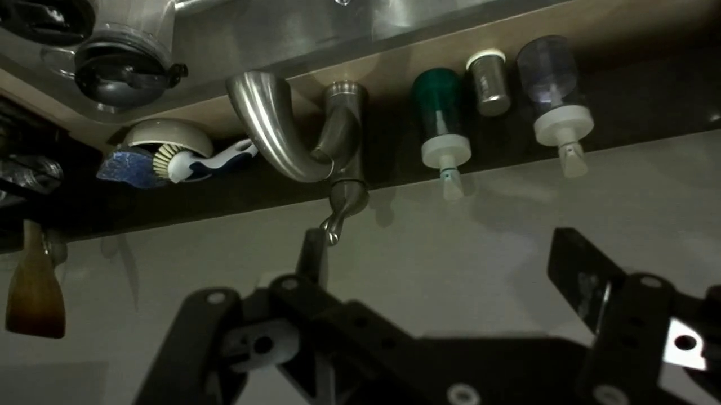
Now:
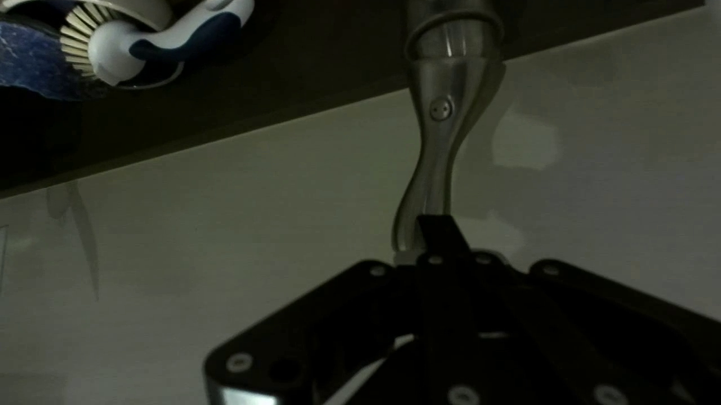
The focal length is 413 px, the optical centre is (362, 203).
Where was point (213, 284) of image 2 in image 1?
hidden
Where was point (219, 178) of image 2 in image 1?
[227, 237]
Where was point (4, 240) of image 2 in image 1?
[63, 272]
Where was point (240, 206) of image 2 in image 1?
[239, 254]
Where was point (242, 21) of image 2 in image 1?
[253, 155]
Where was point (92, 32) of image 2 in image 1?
[172, 157]
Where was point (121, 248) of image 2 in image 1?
[156, 278]
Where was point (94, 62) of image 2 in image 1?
[170, 171]
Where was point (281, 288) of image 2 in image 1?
hidden
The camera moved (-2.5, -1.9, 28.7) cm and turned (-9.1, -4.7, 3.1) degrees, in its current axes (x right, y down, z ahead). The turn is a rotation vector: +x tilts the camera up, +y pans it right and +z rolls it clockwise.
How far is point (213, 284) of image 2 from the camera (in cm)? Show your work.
Same point in image 1: hidden, so can't triangulate
Depth ~ 37.4 cm
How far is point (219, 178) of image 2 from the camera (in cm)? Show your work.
Same point in image 1: (227, 237)
Lens distortion: small
Corrected for the turn = (227, 237) rotated by (9.1, 4.7, -3.1) degrees = (264, 177)
Parallax in x = 264 - 219 = 45 px
Pixels from centre = 264 - 362 = -98 px
Depth = (focal length * move right - pixels from centre * move ahead) / parallax = (413 * (-2.5) - (-98) * 28.7) / 45 = (-1032.5 - (-2812.6)) / 45 = 1780.1 / 45 = 39.6 cm
